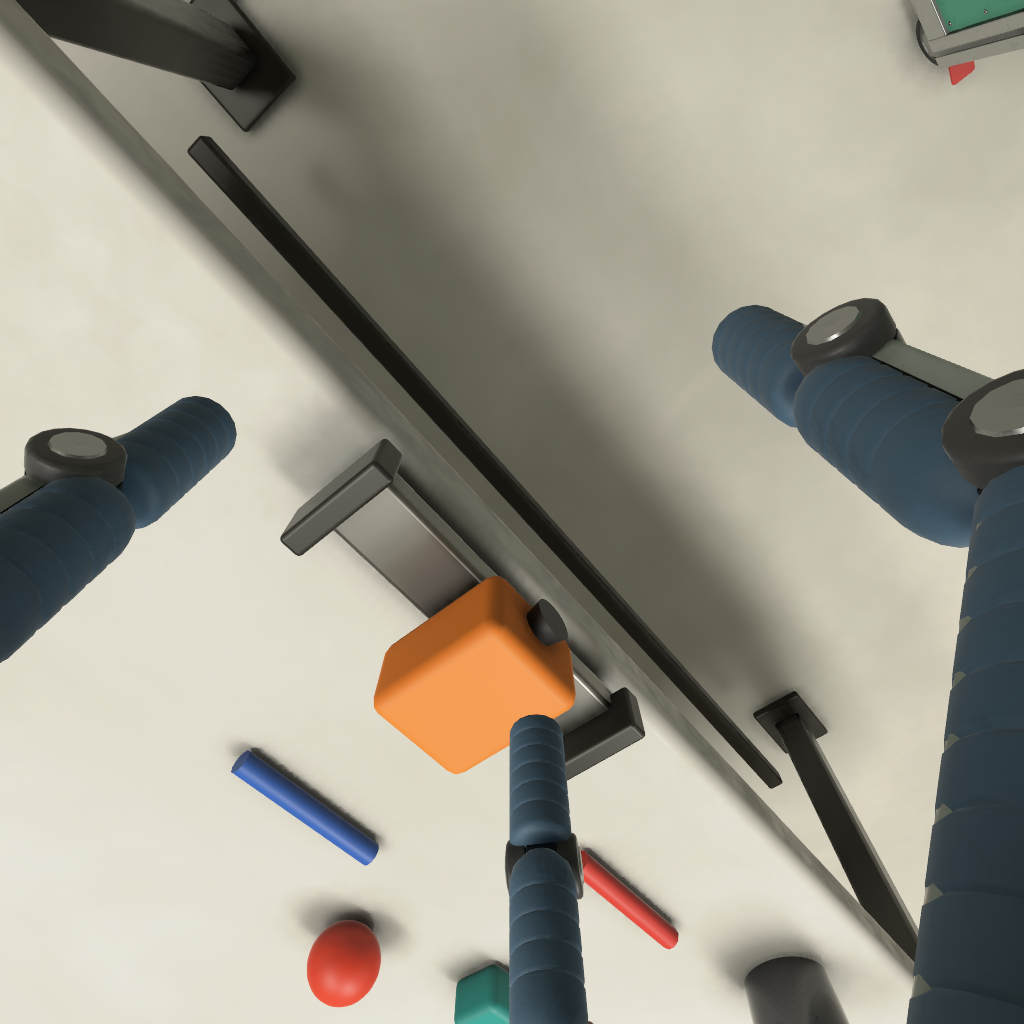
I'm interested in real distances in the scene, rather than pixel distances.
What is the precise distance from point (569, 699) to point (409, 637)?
91mm

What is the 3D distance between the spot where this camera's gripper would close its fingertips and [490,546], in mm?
238

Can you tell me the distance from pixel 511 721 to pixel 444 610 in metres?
0.07

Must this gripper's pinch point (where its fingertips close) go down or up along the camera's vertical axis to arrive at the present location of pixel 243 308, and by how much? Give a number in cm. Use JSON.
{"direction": "up", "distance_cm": 10.6}

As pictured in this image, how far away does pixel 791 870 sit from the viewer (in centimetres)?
54.1

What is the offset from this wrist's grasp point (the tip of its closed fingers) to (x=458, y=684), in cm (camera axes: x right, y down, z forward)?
(-2.1, 8.1, 15.3)

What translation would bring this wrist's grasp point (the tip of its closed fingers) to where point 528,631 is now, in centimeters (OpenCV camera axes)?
(1.3, 5.7, 16.1)

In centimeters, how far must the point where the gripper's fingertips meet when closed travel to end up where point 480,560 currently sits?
22.2

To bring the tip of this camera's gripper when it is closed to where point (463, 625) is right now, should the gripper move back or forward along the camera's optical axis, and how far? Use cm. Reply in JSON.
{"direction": "forward", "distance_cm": 15.5}

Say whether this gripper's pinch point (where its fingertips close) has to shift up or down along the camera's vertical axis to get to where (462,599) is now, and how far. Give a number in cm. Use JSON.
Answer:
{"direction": "down", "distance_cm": 4.3}

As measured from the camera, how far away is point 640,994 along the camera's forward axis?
2.041 ft

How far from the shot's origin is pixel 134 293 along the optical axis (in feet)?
1.09

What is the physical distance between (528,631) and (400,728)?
0.268ft

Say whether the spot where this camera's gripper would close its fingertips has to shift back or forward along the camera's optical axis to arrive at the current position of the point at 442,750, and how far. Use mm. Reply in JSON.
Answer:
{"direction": "forward", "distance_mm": 173}

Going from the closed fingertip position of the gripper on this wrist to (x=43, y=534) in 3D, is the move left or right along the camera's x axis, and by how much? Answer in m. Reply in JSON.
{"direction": "left", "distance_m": 0.064}

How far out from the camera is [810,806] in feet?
5.38

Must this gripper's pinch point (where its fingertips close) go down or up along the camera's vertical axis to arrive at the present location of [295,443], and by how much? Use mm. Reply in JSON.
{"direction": "up", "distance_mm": 41}

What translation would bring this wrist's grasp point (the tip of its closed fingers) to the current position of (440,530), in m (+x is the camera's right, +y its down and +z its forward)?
(-0.035, 0.008, 0.198)

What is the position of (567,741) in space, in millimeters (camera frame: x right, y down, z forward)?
(36, 147, 424)

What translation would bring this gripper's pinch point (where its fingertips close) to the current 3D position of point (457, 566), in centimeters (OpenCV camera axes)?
(-2.6, 2.8, 20.4)
